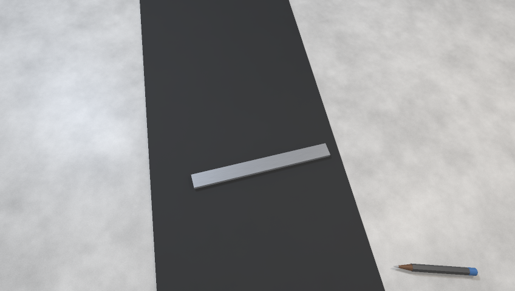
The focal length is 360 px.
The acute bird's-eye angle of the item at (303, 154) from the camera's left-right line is 17°.
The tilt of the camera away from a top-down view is 28°.
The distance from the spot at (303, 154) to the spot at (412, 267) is 0.198m.
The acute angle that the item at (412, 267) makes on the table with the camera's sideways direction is 3°.
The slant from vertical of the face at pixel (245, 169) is 90°.
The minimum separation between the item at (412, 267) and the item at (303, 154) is 0.165m.
